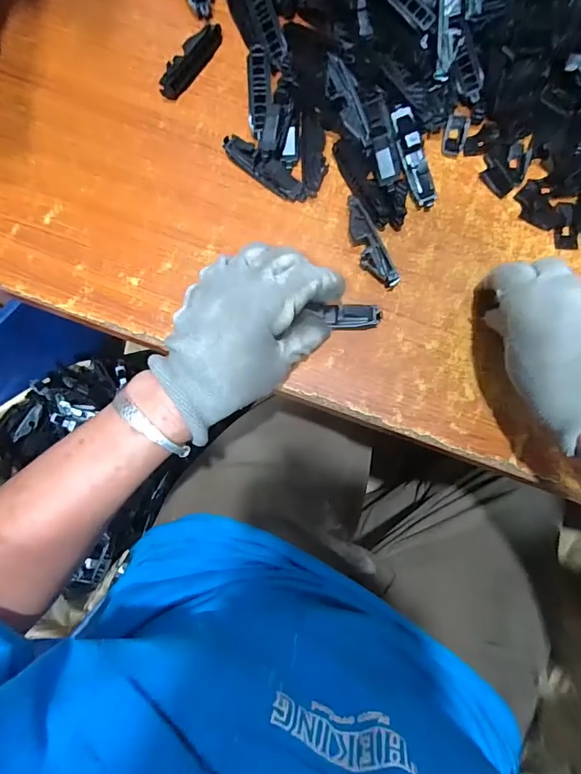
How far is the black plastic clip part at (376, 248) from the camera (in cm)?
34.4
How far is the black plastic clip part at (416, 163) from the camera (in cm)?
34.5
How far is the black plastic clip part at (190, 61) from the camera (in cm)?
37.1
